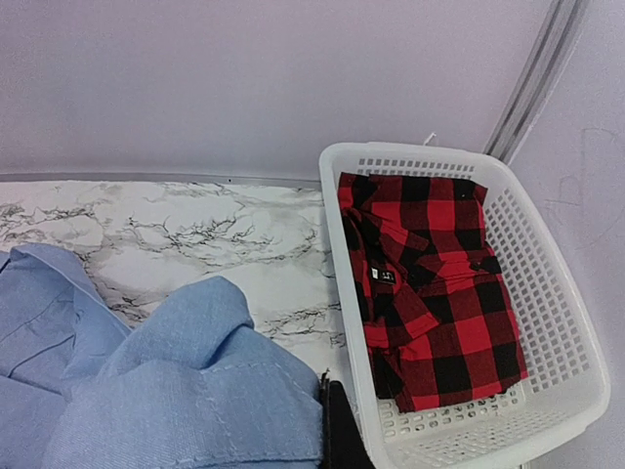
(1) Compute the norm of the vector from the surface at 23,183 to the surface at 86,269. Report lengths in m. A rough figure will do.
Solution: Roughly 0.26 metres in a straight line.
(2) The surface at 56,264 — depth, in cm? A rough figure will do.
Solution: The camera is 31 centimetres from the surface at 56,264.
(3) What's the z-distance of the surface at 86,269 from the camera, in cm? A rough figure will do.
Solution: The surface at 86,269 sits about 36 centimetres away.
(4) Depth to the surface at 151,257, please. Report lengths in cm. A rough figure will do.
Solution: About 38 centimetres from the camera.
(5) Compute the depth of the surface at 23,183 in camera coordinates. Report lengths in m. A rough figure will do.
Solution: Around 0.44 metres.
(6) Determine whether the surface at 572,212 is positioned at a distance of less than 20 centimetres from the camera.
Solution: no
